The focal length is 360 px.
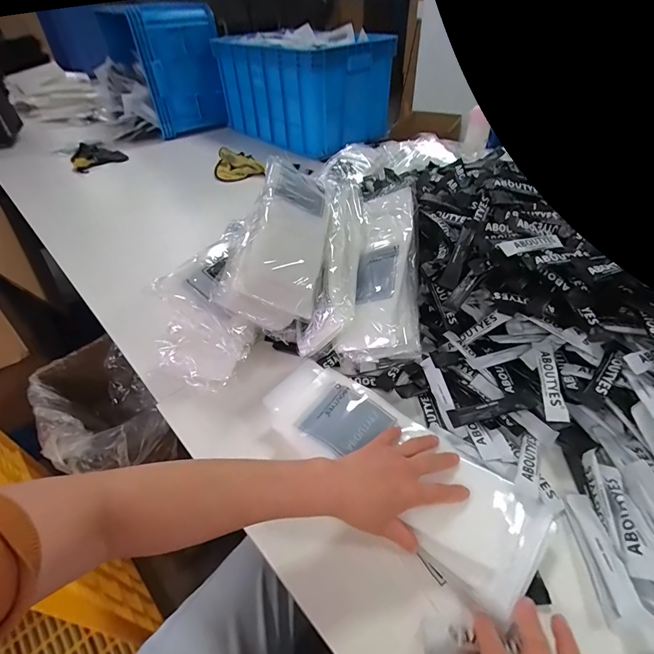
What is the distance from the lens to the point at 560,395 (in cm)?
46.8

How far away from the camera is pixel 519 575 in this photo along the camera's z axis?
13.79 inches

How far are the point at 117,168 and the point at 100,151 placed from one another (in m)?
0.082

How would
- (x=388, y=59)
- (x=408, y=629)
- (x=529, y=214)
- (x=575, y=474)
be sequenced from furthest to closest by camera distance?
(x=388, y=59), (x=529, y=214), (x=575, y=474), (x=408, y=629)

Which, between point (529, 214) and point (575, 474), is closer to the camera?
point (575, 474)

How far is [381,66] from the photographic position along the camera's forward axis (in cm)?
131.4

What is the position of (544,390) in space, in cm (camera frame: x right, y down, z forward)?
(28.6, 8.3, 47.9)

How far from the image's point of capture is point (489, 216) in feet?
1.926

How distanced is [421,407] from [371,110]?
1.195m

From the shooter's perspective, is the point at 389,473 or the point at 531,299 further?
the point at 531,299

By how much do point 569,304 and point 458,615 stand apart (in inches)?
15.60

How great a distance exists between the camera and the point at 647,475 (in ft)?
1.357

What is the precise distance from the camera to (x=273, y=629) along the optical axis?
0.447 meters

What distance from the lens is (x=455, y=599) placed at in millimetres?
359

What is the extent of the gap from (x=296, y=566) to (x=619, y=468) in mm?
393

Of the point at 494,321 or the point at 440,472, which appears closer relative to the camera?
the point at 440,472

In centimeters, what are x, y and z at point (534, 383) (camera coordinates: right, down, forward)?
(28.6, 7.7, 50.1)

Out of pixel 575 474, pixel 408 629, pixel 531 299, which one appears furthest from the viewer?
pixel 531 299

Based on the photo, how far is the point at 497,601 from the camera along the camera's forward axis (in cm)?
34.0

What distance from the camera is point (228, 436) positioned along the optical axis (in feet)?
1.664

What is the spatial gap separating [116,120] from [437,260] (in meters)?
1.636

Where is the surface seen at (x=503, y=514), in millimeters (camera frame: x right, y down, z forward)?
(187, 199, 385)

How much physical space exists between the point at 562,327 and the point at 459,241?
0.616 feet
